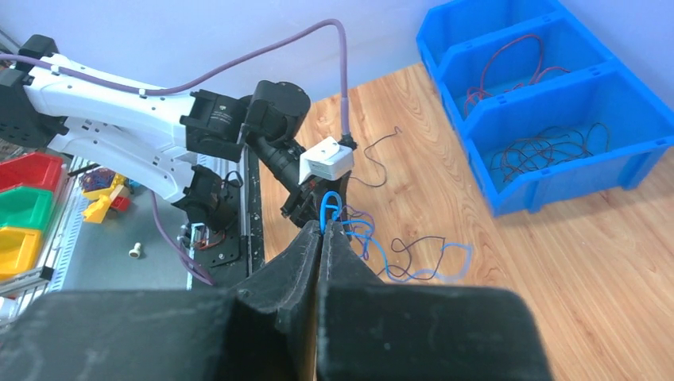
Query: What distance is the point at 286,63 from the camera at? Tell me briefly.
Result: Approximately 31.3 inches.
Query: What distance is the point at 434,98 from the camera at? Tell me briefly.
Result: Approximately 28.7 inches.
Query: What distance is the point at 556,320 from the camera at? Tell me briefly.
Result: Approximately 17.8 inches.
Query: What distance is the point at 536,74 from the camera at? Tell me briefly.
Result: Approximately 26.2 inches.
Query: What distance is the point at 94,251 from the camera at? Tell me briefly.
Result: Approximately 31.4 inches.
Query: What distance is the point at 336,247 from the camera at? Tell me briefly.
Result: Approximately 4.3 inches.
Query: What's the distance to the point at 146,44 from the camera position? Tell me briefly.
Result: 28.1 inches.
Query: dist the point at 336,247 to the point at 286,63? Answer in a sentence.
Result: It's about 30.0 inches.
